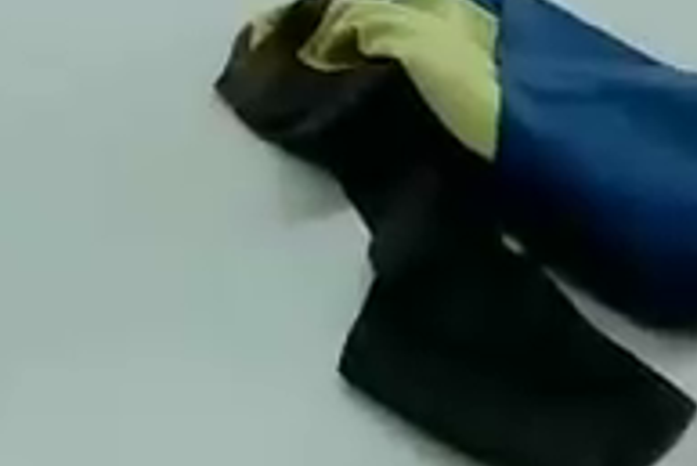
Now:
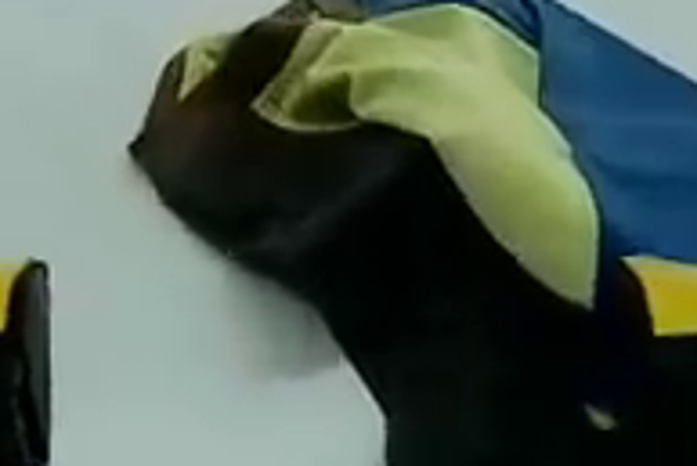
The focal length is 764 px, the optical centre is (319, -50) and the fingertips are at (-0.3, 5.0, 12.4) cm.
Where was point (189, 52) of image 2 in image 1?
[254, 21]
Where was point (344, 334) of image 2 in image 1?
[348, 184]
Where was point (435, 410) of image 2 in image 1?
[399, 223]
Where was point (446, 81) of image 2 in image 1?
[417, 29]
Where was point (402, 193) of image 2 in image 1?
[381, 95]
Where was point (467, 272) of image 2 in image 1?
[427, 143]
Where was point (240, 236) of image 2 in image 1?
[282, 128]
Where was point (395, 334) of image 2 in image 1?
[378, 181]
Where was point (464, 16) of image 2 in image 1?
out of view
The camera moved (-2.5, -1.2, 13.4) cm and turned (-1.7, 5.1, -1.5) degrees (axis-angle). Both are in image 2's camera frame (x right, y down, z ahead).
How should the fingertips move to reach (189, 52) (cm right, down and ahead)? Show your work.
Same point in image 1: (254, 21)
Lens distortion: small
Without the rotation = (254, 21) rotated by (1.7, -5.1, 1.5) degrees = (183, -4)
Disparity in y = -4 - 52 = -56 px
Pixels from centre = -4 - (-50) = 46 px
Depth = (focal length * move down - pixels from centre * move ahead) / disparity = (764 * (-1.2) - 46 * 13.4) / (-56) = (-916.8 - 616.4) / (-56) = -1533.2 / (-56) = 27.4 cm
Right of the camera = (x - centre x) * depth / focal length = (189 - 319) * 27.4 / 764 = -4.7 cm
Down from the camera = (y - centre y) * depth / focal length = (52 - (-50)) * 27.4 / 764 = 3.7 cm
From the fingertips = (right, down, depth) - fingertips = (-4.7, 3.7, 27.4) - (-0.3, 5.0, 12.4) = (-4.4, -1.3, 15.0) cm
Would the fingertips close on that exact spot? no
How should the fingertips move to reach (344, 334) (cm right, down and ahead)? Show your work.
Same point in image 1: (348, 184)
Lens distortion: too large to triangulate
Depth ~ 19.5 cm
Right of the camera ~ 0.7 cm
Down from the camera ~ 10.8 cm
From the fingertips = (right, down, depth) - fingertips = (0.7, 10.8, 19.5) - (-0.3, 5.0, 12.4) = (1.0, 5.8, 7.1) cm
Would the fingertips close on that exact spot? no
